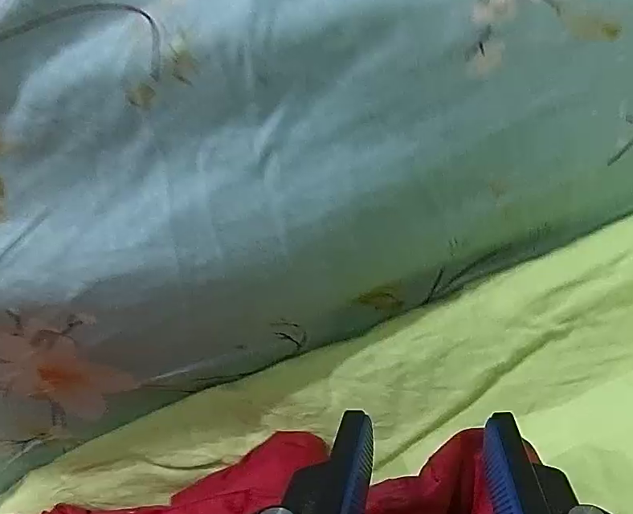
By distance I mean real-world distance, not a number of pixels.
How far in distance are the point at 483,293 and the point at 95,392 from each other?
24.0 cm

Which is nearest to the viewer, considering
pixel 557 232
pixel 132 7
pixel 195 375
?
pixel 132 7

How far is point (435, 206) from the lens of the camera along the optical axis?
0.21 m

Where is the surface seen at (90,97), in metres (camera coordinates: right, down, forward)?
(-0.102, -0.069, 0.192)

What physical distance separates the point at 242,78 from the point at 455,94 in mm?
84

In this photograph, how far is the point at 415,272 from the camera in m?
0.23

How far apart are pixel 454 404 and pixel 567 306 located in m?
0.07

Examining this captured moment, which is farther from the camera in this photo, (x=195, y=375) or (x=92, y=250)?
(x=195, y=375)

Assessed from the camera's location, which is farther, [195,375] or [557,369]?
[195,375]

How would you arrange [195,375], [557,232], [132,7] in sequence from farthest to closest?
[195,375]
[557,232]
[132,7]

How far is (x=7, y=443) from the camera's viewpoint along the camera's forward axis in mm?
329

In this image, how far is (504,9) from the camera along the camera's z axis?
6.59 inches

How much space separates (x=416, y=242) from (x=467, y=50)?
8.7 centimetres

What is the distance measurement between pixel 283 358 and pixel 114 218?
0.395 feet

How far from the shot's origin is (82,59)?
0.19m

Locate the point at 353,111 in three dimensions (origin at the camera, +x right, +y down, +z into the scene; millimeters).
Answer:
(13, -57, 188)

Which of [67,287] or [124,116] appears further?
[67,287]

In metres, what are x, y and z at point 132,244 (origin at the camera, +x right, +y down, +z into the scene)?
(-0.085, -0.007, 0.214)

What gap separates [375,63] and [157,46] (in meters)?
0.09

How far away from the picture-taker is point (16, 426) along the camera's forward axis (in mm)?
311

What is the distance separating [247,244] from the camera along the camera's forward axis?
21.4 centimetres

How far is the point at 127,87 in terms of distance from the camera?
190 millimetres

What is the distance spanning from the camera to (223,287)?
0.745 feet
